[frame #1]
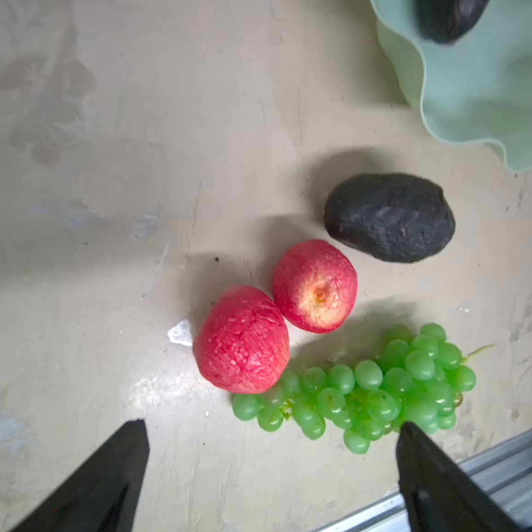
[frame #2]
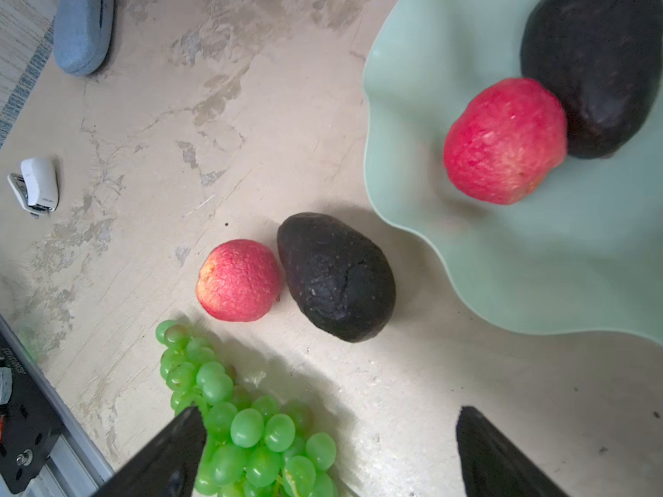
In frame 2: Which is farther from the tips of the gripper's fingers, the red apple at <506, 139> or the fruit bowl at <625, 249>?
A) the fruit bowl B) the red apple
A)
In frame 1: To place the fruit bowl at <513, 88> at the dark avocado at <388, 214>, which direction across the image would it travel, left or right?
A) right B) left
B)
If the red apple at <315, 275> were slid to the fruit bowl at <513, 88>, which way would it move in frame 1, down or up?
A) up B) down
A)
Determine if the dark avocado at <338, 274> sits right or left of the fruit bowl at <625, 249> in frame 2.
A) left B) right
A)
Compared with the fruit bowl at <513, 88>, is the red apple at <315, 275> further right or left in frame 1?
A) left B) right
A)
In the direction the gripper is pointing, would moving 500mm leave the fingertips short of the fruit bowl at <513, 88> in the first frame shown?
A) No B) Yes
A)
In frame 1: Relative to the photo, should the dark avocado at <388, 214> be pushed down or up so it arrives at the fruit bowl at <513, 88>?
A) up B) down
A)
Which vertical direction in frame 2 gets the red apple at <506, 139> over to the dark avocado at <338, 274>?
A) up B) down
B)
